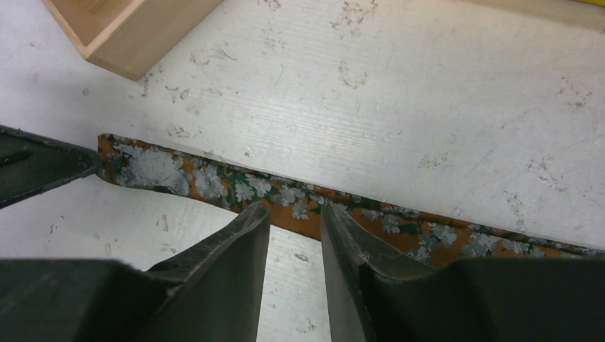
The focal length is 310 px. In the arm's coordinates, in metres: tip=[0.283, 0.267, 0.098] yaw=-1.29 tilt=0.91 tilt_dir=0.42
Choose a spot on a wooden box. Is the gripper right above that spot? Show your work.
Wooden box: pixel (123, 32)
Going straight down, the gripper lands at: (317, 197)
Error right in the picture ≈ -0.135 m
Error up in the picture ≈ 0.120 m
Picture right, in the arm's axes = (cos(yaw), sin(yaw)) = (cos(-1.29), sin(-1.29)) = (0.277, -0.961)
Picture up, in the arm's axes = (-sin(yaw), cos(yaw)) = (0.961, 0.277)
Move = error right × picture right + error up × picture up = -0.135 × (0.277, -0.961) + 0.120 × (0.961, 0.277) = (0.078, 0.163) m
Goal = tip + move = (0.283, 0.267) + (0.078, 0.163) = (0.361, 0.430) m
Distance to move = √(0.078² + 0.163²) = 0.181 m
Lined up (within 0.02 m)? 0.181 ≥ 0.02, so no
